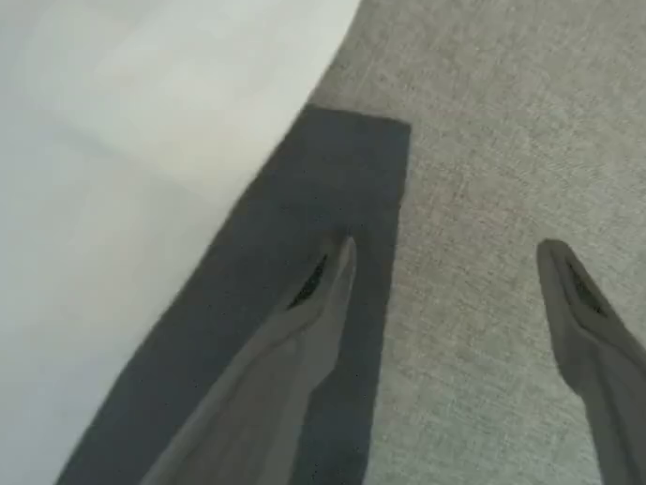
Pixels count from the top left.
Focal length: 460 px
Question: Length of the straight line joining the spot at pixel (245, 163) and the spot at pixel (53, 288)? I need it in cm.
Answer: Close to 4.6 cm.

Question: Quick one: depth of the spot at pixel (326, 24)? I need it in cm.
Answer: Maybe 11.1 cm.

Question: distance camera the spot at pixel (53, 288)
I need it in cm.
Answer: Approximately 10.8 cm.

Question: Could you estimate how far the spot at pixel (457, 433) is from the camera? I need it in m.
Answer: It's roughly 0.131 m from the lens.

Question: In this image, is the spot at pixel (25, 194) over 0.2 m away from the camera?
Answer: No

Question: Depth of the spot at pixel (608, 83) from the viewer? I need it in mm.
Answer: Its depth is about 124 mm.

